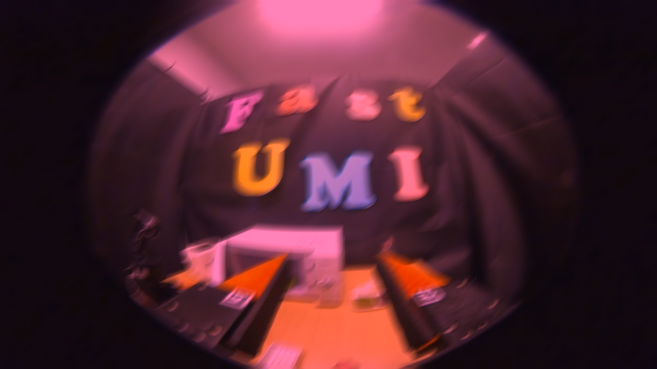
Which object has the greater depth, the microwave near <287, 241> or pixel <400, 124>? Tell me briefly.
Pixel <400, 124>.
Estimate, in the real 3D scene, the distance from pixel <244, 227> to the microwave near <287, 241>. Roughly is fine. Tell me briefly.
Around 44 cm, point to point.
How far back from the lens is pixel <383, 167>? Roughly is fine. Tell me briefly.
Estimated at 83 cm.
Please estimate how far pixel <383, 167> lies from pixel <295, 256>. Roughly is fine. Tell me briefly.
Close to 65 cm.
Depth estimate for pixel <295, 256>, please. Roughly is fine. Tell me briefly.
Around 44 cm.
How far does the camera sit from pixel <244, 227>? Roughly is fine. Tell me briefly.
Roughly 81 cm.
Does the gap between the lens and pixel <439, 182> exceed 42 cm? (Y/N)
Y
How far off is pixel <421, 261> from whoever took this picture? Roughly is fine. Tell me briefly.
74 cm.
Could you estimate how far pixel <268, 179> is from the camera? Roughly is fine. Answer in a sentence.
Pixel <268, 179> sits about 84 cm away.
